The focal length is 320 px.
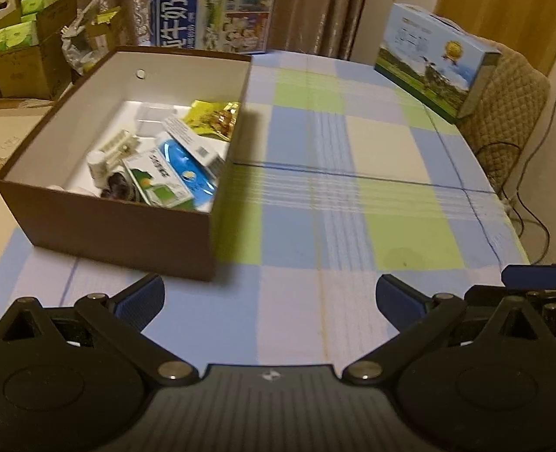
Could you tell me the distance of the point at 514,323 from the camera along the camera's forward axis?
0.072 meters

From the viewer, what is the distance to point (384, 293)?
12.5cm

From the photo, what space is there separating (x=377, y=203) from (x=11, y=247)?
51.6 centimetres

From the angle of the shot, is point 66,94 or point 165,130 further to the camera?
point 165,130

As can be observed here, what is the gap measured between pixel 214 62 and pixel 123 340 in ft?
1.633

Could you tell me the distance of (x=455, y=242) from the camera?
1.434 feet

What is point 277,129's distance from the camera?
1.765ft

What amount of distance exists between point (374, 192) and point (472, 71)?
39.5 cm

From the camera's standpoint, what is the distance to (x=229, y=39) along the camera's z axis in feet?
2.135

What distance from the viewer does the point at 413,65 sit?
66.5cm

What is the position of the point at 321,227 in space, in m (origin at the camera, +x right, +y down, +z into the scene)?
(0.057, 0.002, 0.420)

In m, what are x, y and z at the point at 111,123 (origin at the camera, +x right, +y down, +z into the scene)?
(-0.287, -0.171, 0.482)

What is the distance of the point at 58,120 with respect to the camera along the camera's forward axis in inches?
13.15

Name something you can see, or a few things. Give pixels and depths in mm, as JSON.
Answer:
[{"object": "small white bottle", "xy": [96, 164], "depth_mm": 364}, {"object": "checked tablecloth", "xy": [365, 166], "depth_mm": 513}, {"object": "brown cardboard box", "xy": [105, 222], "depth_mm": 271}, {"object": "blue milk carton box", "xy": [214, 9], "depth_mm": 572}, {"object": "blue pack", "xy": [188, 166], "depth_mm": 429}, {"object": "quilted chair", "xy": [508, 118], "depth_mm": 801}]

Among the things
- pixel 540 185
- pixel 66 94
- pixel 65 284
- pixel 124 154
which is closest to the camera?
pixel 65 284

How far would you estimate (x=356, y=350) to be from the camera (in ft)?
1.042

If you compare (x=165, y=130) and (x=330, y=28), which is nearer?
(x=165, y=130)

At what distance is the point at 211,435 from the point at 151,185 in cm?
37.1
